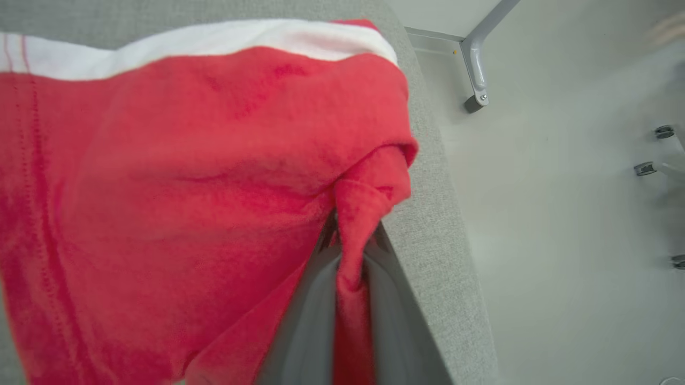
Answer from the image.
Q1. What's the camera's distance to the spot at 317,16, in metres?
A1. 0.209 metres

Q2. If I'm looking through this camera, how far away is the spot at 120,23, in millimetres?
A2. 151 millimetres

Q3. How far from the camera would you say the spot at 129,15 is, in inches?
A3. 6.1 inches

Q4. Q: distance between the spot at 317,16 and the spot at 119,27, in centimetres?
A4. 13.5 centimetres

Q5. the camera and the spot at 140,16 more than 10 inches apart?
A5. No

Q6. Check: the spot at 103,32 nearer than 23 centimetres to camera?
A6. Yes

